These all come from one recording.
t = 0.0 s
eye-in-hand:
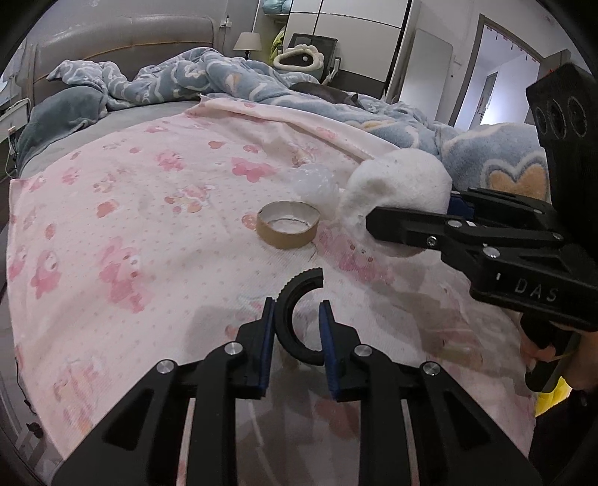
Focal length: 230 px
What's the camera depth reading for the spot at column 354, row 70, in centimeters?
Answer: Approx. 148.9cm
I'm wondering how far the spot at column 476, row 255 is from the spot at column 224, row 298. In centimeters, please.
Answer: Approx. 14.4cm
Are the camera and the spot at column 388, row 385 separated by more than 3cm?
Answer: Yes
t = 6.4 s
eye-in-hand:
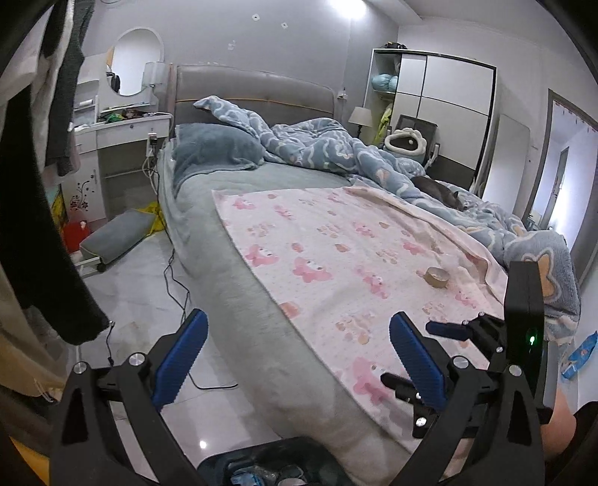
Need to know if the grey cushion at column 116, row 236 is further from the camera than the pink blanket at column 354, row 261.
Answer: Yes
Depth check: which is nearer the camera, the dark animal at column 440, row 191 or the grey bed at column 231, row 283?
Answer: The grey bed
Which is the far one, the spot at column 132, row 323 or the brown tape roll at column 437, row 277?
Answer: The spot at column 132, row 323
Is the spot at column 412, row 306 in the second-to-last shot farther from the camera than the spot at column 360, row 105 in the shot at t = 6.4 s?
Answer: No
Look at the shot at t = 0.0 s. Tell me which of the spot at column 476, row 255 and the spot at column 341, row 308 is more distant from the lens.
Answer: The spot at column 341, row 308
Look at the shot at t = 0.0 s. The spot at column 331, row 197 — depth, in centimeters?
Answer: Approx. 19.4cm
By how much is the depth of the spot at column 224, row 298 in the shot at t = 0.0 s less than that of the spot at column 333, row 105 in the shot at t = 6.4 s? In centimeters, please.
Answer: 175.6cm
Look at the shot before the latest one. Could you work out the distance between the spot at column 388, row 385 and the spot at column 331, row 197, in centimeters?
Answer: Approx. 16.1cm
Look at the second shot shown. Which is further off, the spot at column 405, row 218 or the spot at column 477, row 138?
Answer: The spot at column 477, row 138
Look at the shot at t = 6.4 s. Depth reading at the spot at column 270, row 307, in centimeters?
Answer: Approx. 32.6cm
